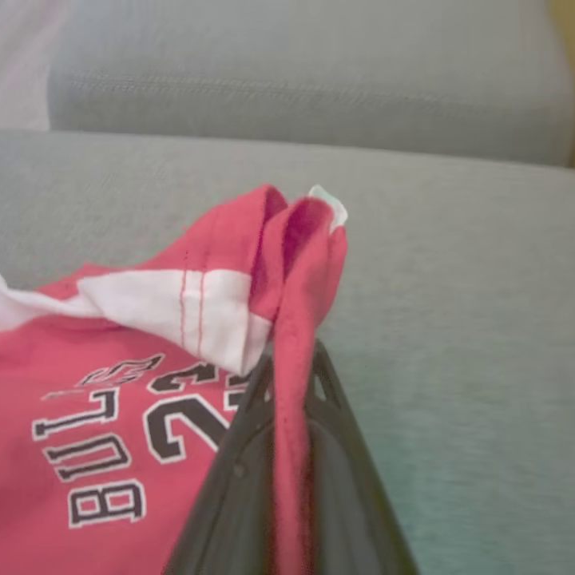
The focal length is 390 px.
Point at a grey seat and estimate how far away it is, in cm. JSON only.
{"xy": [432, 77], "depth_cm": 35.4}
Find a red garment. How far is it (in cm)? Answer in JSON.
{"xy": [5, 416], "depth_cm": 14.2}
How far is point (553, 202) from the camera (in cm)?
24.7
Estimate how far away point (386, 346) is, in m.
0.185
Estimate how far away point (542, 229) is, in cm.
23.1
